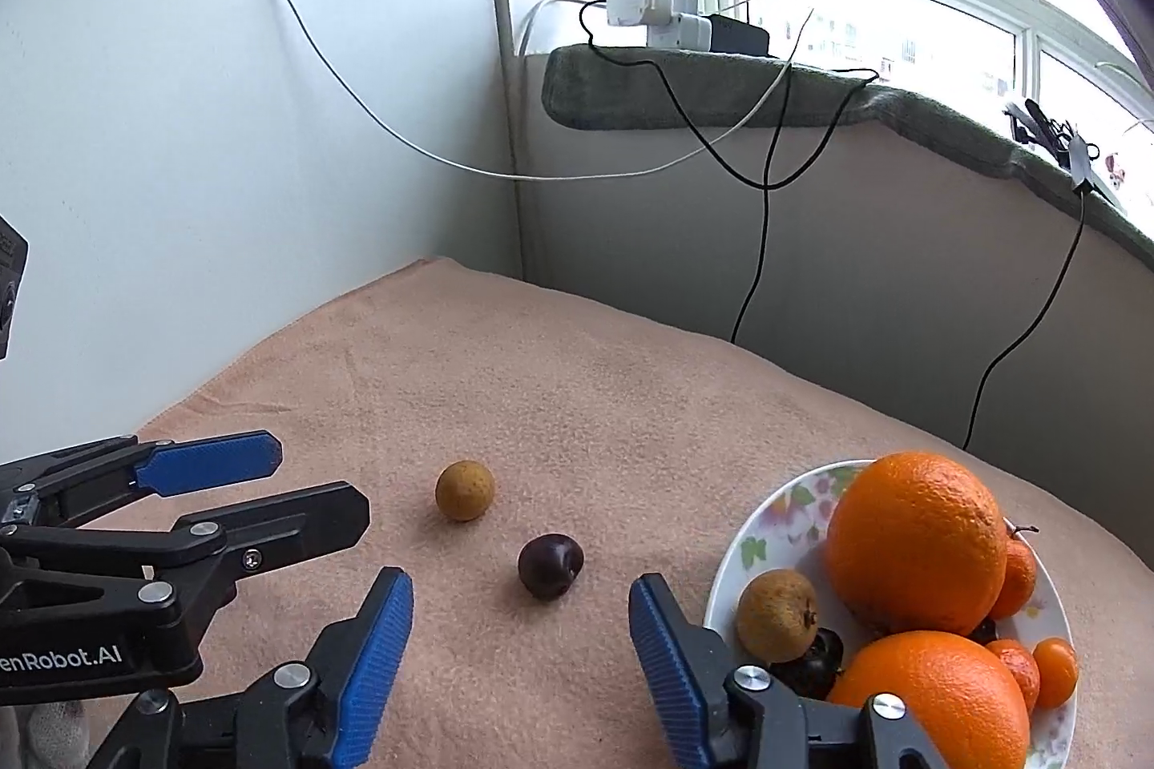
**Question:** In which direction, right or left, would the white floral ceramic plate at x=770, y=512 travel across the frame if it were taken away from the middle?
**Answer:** Right.

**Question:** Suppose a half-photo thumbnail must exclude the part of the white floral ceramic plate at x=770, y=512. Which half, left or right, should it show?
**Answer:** Left.

